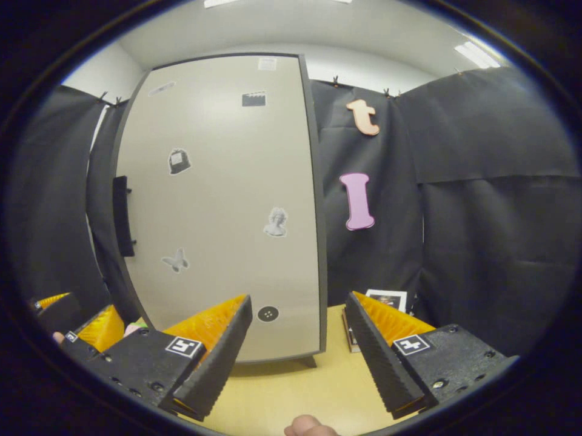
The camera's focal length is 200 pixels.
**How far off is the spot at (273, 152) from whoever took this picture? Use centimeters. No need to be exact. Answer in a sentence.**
From the lens, the spot at (273, 152) is about 31 cm away.

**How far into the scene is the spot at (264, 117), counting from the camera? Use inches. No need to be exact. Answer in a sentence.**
The spot at (264, 117) lies at roughly 12 in from the camera.

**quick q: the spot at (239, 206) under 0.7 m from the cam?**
Yes

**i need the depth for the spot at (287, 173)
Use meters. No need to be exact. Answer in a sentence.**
Measured from the camera, the spot at (287, 173) is 0.31 m away.

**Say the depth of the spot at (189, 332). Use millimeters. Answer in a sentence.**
From the lens, the spot at (189, 332) is about 81 mm away.

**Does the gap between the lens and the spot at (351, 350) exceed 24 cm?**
Yes

